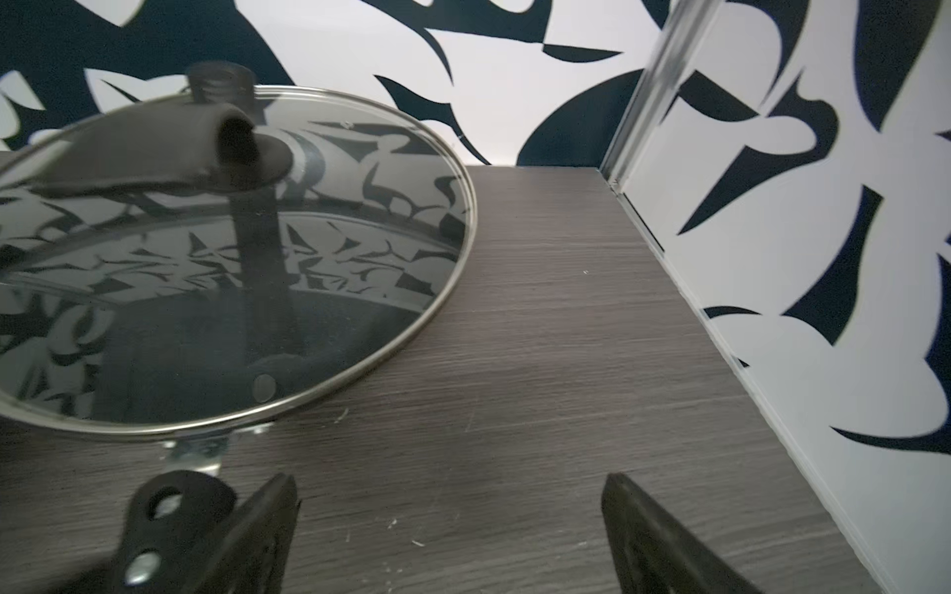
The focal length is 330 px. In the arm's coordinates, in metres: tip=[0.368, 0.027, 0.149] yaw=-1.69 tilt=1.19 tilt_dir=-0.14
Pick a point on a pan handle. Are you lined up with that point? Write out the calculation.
Pan handle: at (169, 509)
Going straight down, the gripper lands at: (455, 552)
Error right in the picture ≈ -0.105 m
Error up in the picture ≈ 0.000 m
Picture right, in the arm's axes = (cos(yaw), sin(yaw)) = (cos(-1.69), sin(-1.69)) = (-0.119, -0.993)
Picture up, in the arm's axes = (-sin(yaw), cos(yaw)) = (0.993, -0.119)
Move = error right × picture right + error up × picture up = -0.105 × (-0.119, -0.993) + 0.000 × (0.993, -0.119) = (0.012, 0.104) m
New position = tip + move = (0.368, 0.027) + (0.012, 0.104) = (0.380, 0.131) m
Length of the move = √(0.012² + 0.104²) = 0.105 m
Lined up (within 0.02 m)? 0.105 ≥ 0.02, so no
